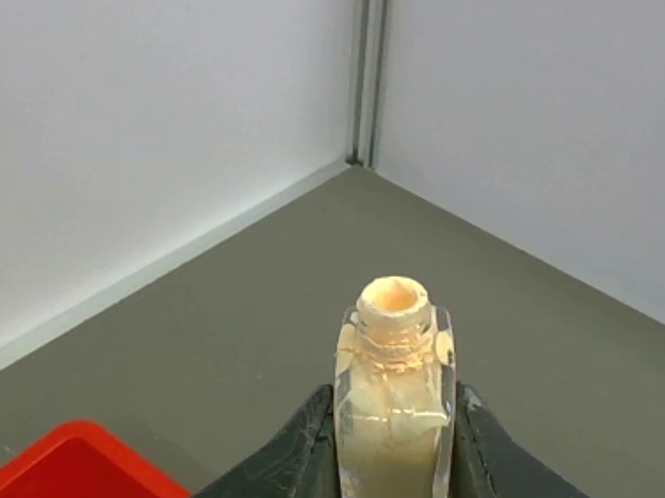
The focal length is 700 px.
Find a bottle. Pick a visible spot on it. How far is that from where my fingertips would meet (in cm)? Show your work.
Where the fingertips would meet: pixel (396, 402), depth ≈ 14.9 cm
Bottle: pixel (396, 339), depth ≈ 11.3 cm
Ahead = object depth - fingertip depth = 11.3 - 14.9 = -3.6 cm
Right of the fingertips ≈ 0.0 cm
Down from the fingertips ≈ -1.5 cm
Straight-line distance = sqrt(ahead^2 + right^2 + down^2) = sqrt((-3.6)^2 + 0.0^2 + (-1.5)^2) = 3.9 cm
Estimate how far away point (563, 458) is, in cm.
54.4
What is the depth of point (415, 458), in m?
0.114
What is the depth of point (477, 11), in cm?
67.0
